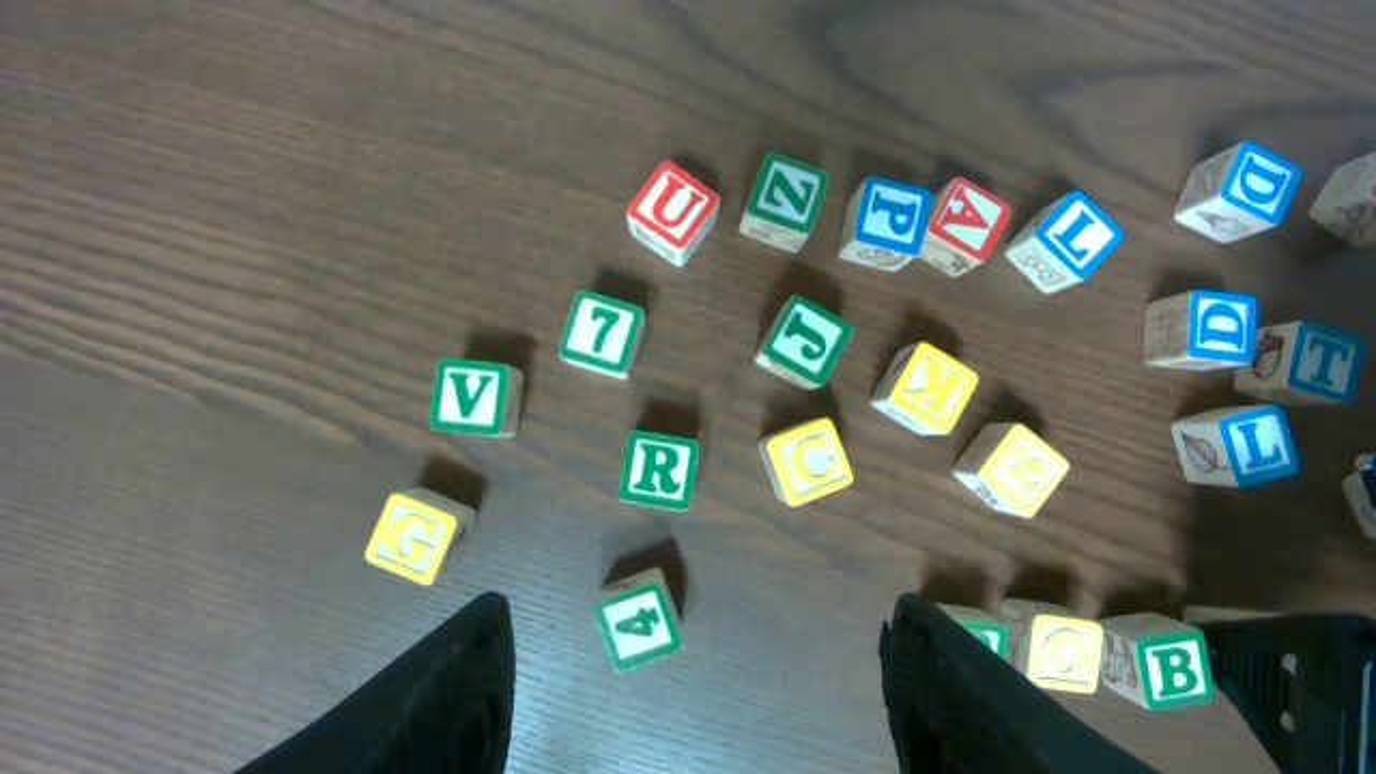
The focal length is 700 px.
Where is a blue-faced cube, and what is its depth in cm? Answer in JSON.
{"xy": [1243, 181], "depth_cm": 30.7}
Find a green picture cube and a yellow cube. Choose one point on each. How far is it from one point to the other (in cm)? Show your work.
Green picture cube: pixel (809, 334), depth ≈ 29.6 cm
Yellow cube: pixel (805, 454), depth ≈ 29.2 cm
Difference across the image ≈ 5.1 cm
Depth difference = 29.6 - 29.2 = 0.4 cm
Straight-line distance = √(difference across the image² + depth difference²) = √(5.1² + 0.4²) = 5.1 cm
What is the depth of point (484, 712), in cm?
8.3
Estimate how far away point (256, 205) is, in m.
0.32
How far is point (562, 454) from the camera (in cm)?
31.9
